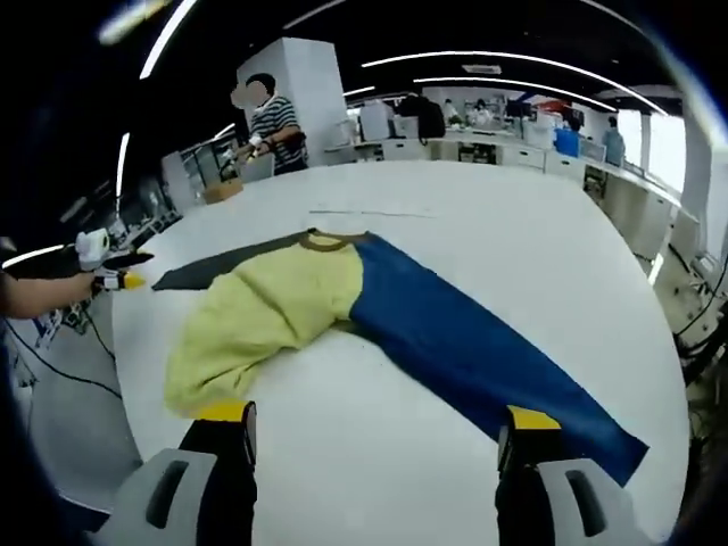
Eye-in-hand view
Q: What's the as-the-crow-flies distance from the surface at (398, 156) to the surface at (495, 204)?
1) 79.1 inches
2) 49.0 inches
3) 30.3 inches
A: 1
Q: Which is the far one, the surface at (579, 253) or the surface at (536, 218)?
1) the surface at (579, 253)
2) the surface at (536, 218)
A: 2
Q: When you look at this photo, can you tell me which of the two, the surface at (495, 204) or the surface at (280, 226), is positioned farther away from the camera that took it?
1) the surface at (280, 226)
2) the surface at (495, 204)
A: 1
